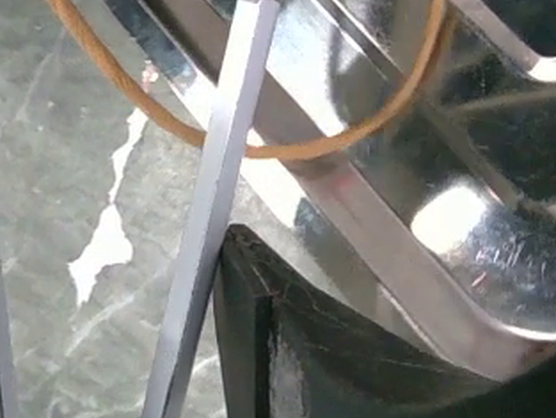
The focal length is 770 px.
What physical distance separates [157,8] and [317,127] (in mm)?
55

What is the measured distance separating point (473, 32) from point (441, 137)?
0.025 metres

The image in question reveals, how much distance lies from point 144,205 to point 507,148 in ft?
0.333

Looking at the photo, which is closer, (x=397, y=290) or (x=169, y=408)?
(x=169, y=408)

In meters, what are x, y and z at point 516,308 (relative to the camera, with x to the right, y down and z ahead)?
(0.052, 0.022, 0.191)

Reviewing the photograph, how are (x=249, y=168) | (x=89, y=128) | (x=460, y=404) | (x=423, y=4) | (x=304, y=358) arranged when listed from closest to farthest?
(x=460, y=404) < (x=304, y=358) < (x=423, y=4) < (x=249, y=168) < (x=89, y=128)

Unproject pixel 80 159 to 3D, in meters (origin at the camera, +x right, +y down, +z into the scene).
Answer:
(-0.062, -0.015, 0.234)

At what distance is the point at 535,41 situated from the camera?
0.570ft

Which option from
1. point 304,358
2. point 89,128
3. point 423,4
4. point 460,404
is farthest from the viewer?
point 89,128

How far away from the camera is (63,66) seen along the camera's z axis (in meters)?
0.228

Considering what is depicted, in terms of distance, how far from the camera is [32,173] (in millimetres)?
245

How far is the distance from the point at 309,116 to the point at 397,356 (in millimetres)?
119

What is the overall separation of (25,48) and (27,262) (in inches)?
2.89

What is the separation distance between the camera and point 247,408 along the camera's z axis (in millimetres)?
104

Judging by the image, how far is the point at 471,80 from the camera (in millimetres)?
181

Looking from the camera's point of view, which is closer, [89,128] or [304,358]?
[304,358]

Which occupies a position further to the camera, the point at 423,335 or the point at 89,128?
the point at 89,128

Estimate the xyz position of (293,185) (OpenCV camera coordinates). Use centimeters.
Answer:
(0.3, -0.6, 20.0)

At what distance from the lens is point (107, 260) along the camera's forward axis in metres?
0.240

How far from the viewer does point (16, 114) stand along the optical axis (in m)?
0.241

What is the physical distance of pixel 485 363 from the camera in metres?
0.192

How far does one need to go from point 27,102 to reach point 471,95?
0.135 metres

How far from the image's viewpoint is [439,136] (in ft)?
0.614
